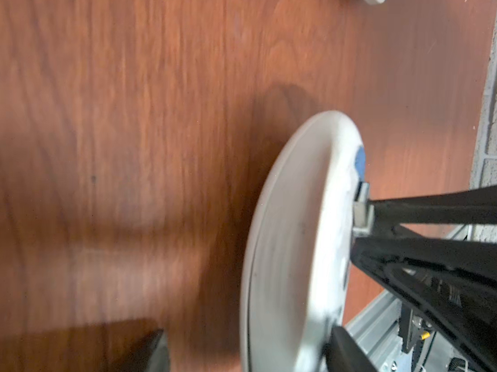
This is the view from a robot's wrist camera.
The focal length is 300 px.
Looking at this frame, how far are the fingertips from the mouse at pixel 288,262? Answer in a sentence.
Measured from the fingertips, the mouse at pixel 288,262 is 2.7 cm away.
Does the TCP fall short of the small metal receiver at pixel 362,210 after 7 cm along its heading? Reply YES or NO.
NO
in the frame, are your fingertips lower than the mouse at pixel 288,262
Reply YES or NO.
YES.
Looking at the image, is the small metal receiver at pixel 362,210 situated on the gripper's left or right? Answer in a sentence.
To line up with the small metal receiver at pixel 362,210, the gripper must shift right.
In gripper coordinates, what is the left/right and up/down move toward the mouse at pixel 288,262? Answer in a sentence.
Move the gripper 1.1 cm to the right and 2.4 cm up.
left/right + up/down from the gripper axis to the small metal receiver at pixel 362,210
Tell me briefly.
Shift 4.3 cm to the right and 2.1 cm up.
